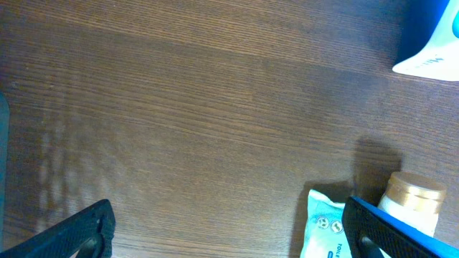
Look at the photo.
Is the bottle at 414,194 positioned less than 10cm from the arm's fingertips? (yes/no) Answer: No.
